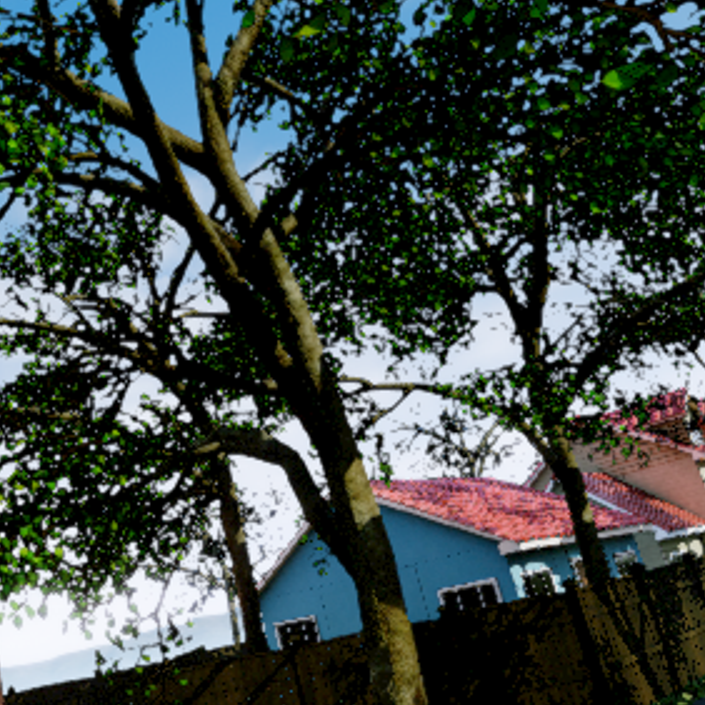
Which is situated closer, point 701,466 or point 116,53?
point 116,53

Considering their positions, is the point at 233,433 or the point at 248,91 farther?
the point at 248,91

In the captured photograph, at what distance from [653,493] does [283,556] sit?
19.4 meters

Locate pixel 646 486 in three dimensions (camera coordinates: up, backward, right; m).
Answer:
(-6.32, -40.40, 12.84)

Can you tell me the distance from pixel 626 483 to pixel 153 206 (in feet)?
114

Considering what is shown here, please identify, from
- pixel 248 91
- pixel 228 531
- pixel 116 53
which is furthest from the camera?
pixel 228 531

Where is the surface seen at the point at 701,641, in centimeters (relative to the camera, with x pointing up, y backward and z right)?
(-665, -2006, 760)

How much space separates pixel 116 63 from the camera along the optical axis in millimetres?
5905

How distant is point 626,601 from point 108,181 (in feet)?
44.2

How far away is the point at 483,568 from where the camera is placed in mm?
24797

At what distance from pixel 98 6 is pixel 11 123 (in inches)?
51.2

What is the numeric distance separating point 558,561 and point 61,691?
1706 centimetres

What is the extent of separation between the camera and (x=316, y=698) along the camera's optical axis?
14.9m

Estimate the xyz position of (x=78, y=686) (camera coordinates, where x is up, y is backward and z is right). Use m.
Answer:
(-11.61, -25.73, -9.49)

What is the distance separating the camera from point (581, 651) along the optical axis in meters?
15.8

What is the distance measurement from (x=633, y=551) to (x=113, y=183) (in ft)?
88.4

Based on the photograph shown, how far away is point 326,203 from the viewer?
41.7 feet

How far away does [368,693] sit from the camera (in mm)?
15027

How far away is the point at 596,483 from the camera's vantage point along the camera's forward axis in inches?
1502

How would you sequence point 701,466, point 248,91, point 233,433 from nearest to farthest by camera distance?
1. point 233,433
2. point 248,91
3. point 701,466

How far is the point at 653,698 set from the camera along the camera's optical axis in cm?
1695

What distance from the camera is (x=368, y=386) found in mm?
20257
